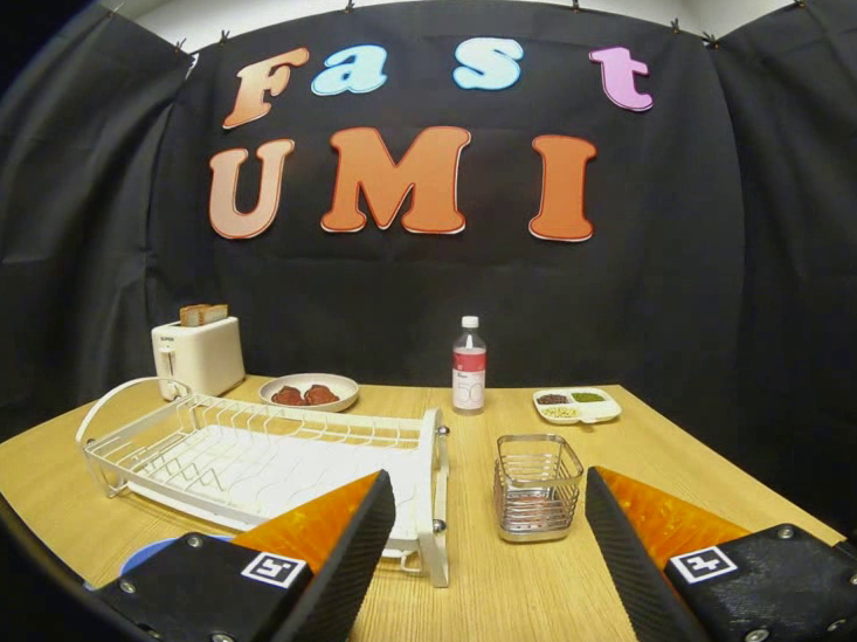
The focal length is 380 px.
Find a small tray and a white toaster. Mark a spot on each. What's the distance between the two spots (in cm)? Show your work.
Small tray: pixel (602, 411), depth: about 62.6 cm
White toaster: pixel (198, 352), depth: about 55.3 cm
Difference in the image plane: about 73.3 cm
Depth difference = 62.6 - 55.3 = 7.3 cm
Distance = sqrt(difference in the image plane^2 + depth difference^2) = sqrt(73.3^2 + 7.3^2) = 73.7 cm
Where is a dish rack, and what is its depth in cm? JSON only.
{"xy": [228, 460], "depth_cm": 38.3}
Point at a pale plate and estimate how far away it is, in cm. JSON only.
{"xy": [302, 381], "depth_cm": 73.8}
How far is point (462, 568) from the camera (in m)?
0.253
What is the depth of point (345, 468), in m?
0.412
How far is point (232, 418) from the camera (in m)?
0.509
